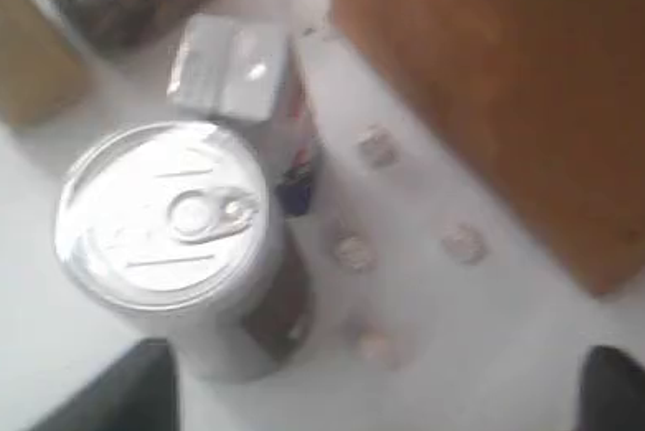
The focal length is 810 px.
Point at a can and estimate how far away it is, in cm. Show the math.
Pixel: (170, 227)
Endpoints: (94, 298), (280, 213)
Apparent size = √((280 − 94)² + (298 − 213)²) = 205 px
True size ≈ 6.3 cm
Distance = focal length × true size ÷ apparent size = 810 × 6.3 ÷ 205 = 24.9 cm
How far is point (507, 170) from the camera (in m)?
0.38
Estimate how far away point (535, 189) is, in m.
0.36
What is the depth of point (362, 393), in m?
0.38
